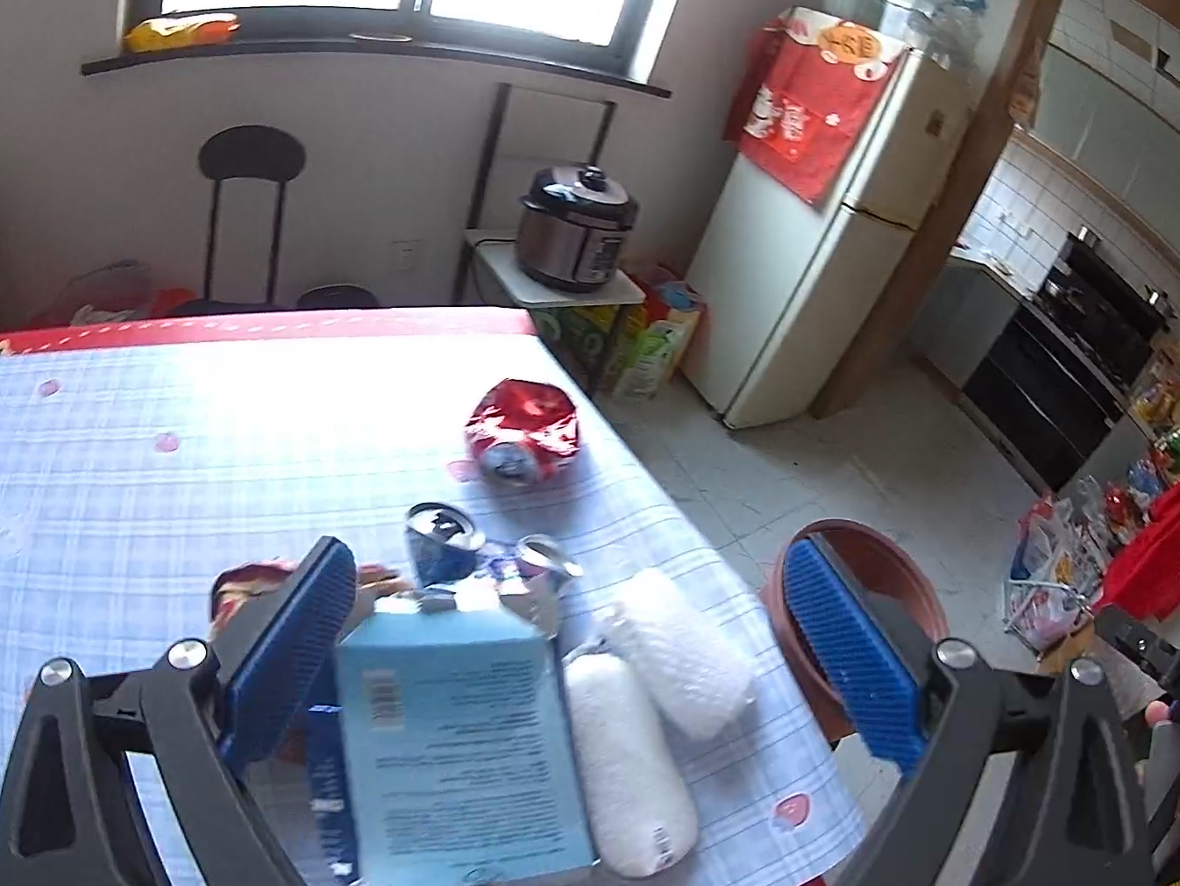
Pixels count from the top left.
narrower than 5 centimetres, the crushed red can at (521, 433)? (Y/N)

N.

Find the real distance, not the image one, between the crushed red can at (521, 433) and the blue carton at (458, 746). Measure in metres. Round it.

0.25 metres.

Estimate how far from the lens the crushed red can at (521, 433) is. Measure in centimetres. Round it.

43 centimetres.

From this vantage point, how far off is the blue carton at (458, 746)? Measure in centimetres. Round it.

22 centimetres.

